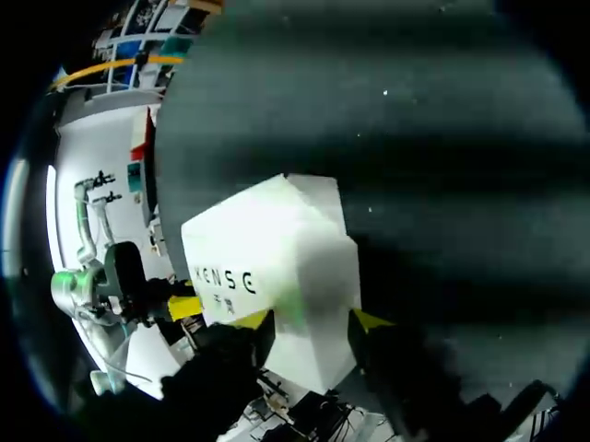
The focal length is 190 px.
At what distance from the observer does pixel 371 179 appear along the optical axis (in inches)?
3.96

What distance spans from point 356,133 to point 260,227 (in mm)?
77

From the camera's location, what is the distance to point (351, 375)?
0.15m

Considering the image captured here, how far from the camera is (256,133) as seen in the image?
0.15m

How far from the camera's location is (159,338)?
2.03 meters

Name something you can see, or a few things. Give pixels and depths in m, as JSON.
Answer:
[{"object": "box", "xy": [268, 250], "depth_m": 0.101}]

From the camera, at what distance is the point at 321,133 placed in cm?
11.2

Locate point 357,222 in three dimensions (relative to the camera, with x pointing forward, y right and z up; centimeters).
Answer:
(11.3, 2.9, 0.8)

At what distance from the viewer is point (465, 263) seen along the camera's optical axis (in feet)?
0.25

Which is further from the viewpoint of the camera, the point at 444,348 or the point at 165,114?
the point at 165,114

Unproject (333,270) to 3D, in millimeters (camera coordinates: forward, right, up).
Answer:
(107, 14, -20)

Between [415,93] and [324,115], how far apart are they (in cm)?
5.9

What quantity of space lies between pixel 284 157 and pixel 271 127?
0.101 feet

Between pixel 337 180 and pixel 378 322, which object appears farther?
pixel 337 180

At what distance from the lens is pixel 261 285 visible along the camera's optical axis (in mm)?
111

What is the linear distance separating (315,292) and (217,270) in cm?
9.9

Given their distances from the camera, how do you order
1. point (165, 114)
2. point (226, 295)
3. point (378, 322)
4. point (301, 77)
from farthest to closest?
point (165, 114) > point (226, 295) > point (301, 77) > point (378, 322)

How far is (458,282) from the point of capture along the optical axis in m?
0.08
